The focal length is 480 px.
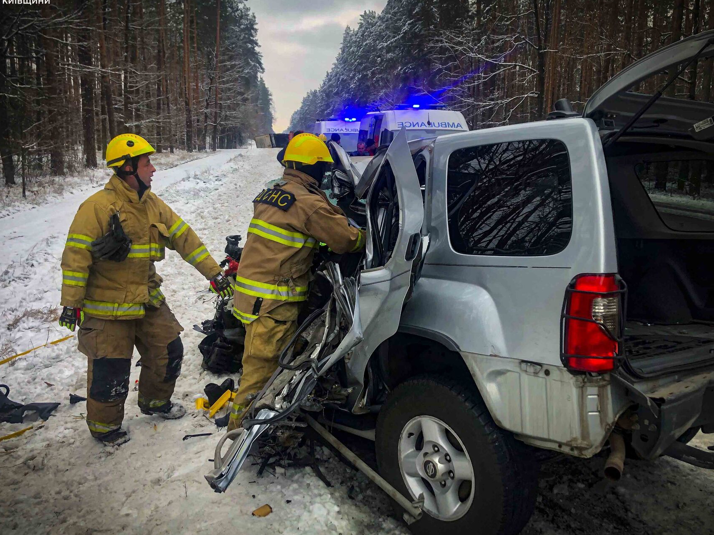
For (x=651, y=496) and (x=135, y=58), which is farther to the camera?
(x=135, y=58)

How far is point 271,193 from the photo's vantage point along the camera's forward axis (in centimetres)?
330

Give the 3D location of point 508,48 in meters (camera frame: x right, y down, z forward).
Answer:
(4.80, -6.92, 15.33)

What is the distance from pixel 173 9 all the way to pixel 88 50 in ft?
71.0

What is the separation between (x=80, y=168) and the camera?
18050 millimetres

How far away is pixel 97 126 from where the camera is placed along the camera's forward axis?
2866 centimetres

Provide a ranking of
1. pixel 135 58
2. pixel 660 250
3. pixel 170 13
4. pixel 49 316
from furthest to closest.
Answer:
pixel 170 13 > pixel 135 58 > pixel 49 316 > pixel 660 250

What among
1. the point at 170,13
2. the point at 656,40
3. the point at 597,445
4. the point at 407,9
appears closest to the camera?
the point at 597,445

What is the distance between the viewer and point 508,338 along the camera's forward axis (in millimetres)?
2183

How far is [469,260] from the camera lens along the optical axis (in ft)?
8.18

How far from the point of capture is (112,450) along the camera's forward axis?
141 inches

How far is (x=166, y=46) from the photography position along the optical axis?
35.5 m

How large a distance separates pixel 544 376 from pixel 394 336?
97 centimetres

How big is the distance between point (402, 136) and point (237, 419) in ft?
7.25

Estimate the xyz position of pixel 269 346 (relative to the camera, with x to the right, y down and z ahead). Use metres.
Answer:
(-0.60, 0.54, 3.30)

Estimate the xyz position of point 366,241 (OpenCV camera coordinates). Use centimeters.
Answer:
(6, -15, 285)

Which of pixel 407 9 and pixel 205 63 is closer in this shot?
pixel 407 9

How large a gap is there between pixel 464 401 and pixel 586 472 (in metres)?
1.50

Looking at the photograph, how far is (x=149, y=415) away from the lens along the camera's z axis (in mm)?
4143

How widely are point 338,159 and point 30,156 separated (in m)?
13.8

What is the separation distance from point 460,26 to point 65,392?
21155 millimetres

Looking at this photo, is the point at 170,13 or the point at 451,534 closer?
the point at 451,534

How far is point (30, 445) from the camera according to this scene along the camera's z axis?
11.7 feet
